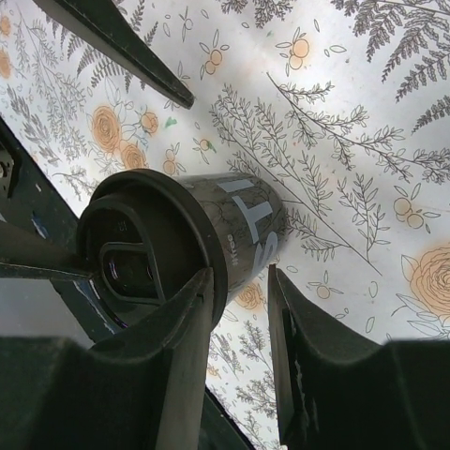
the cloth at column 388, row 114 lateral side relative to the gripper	right
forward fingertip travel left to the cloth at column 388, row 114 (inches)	3
